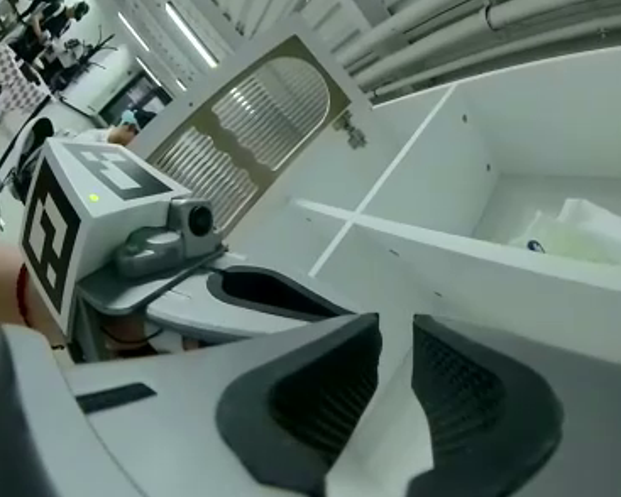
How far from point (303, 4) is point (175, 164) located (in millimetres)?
1926

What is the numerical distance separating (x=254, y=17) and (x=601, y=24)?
2787 millimetres

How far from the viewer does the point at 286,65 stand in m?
0.488

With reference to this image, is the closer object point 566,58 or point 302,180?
point 566,58

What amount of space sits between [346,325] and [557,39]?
3.500 feet

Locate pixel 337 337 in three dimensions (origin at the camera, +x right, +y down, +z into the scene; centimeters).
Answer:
(0.9, 3.3, 9.7)

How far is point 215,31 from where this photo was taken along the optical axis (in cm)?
231.2

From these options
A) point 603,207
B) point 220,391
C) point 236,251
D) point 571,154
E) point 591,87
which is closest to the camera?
point 220,391

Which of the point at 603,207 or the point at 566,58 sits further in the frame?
the point at 603,207

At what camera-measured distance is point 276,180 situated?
548 millimetres

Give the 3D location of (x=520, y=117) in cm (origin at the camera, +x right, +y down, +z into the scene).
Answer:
(33.8, -21.1, 28.8)

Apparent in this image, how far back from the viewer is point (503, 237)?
0.371 m

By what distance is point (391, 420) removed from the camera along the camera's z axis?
38.2 cm

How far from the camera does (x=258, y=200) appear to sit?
54.6cm

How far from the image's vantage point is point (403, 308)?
15.28 inches

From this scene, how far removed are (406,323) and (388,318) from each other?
46mm

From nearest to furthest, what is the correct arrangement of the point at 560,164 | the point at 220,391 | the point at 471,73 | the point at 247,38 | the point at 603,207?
the point at 220,391, the point at 603,207, the point at 560,164, the point at 471,73, the point at 247,38

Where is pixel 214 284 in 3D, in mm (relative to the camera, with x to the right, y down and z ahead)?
(-48, 19, 135)

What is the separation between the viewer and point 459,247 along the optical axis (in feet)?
0.584

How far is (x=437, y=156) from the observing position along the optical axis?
1.139 feet

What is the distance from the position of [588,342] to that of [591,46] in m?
0.987

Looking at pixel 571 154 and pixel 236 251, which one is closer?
pixel 571 154

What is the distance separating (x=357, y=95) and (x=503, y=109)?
363 millimetres
